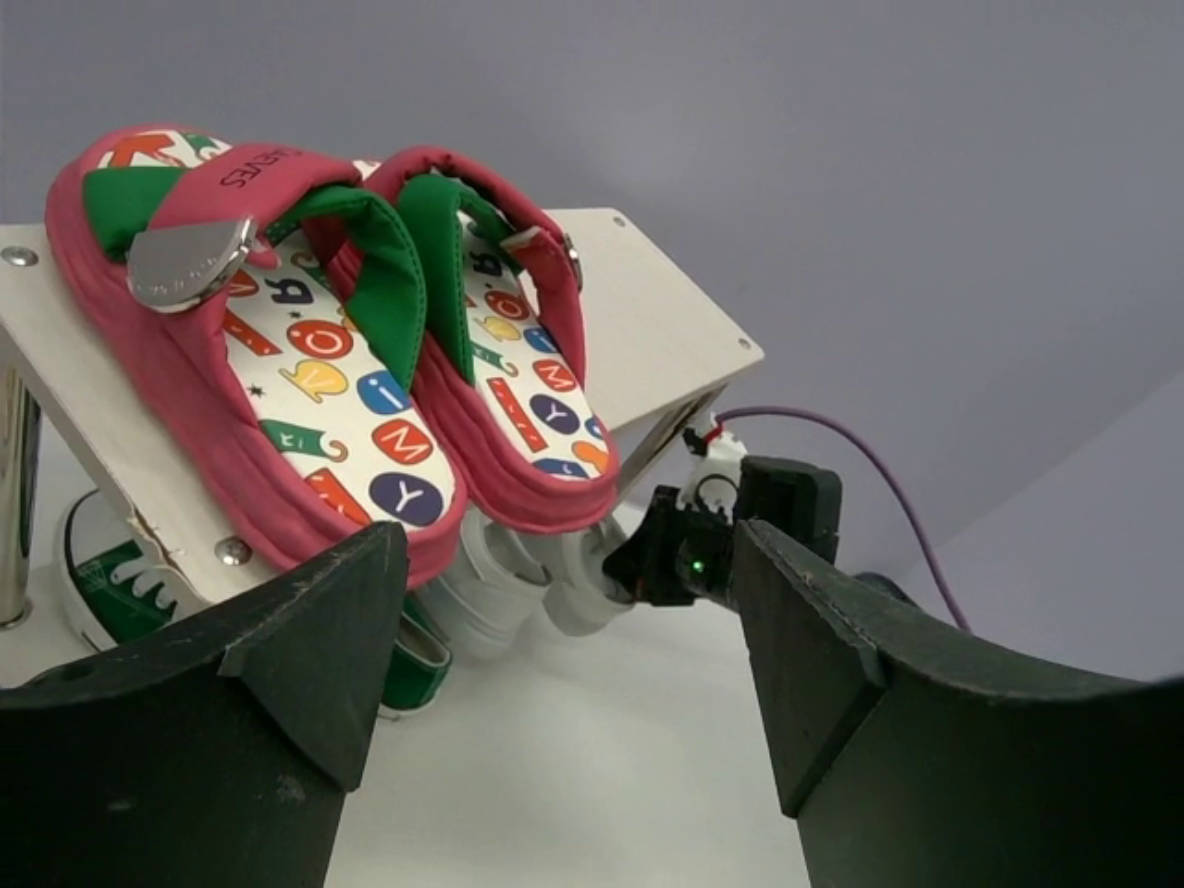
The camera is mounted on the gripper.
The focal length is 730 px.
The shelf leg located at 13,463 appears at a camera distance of 349mm.
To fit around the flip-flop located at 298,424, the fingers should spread 113mm.
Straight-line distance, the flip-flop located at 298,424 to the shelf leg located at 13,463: 207mm.
